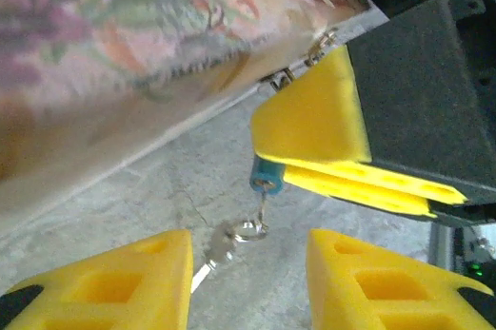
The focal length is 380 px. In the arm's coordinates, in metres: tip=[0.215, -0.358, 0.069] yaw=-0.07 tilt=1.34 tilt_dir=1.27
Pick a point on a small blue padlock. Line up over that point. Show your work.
Small blue padlock: at (263, 175)
Where the gripper would land: (134, 302)
Gap right in the image ≈ 0.011 m
Gap up in the image ≈ 0.031 m
Image right, in the arm's axes = (cos(yaw), sin(yaw)) = (cos(-0.07), sin(-0.07)) = (0.998, -0.070)
Image up, in the arm's axes = (-sin(yaw), cos(yaw)) = (0.070, 0.998)
Move = gap right × image right + gap up × image up = 0.011 × (0.998, -0.070) + 0.031 × (0.070, 0.998) = (0.013, 0.030) m
New position = tip + move = (0.215, -0.358) + (0.013, 0.030) = (0.228, -0.328) m
Distance to move = √(0.013² + 0.030²) = 0.033 m
Lined up before moving (within 0.02 m)? 0.033 ≥ 0.02, so no
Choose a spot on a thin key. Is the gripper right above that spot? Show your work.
Thin key: at (215, 257)
Where the gripper would land: (134, 302)
Gap right in the image ≈ 0.031 m
Gap up in the image ≈ 0.024 m
Image right, in the arm's axes = (cos(yaw), sin(yaw)) = (cos(-0.07), sin(-0.07)) = (0.998, -0.070)
Image up, in the arm's axes = (-sin(yaw), cos(yaw)) = (0.070, 0.998)
Move = gap right × image right + gap up × image up = 0.031 × (0.998, -0.070) + 0.024 × (0.070, 0.998) = (0.033, 0.022) m
New position = tip + move = (0.215, -0.358) + (0.033, 0.022) = (0.248, -0.336) m
Distance to move = √(0.033² + 0.022²) = 0.040 m
Lined up (within 0.02 m)? 0.040 ≥ 0.02, so no
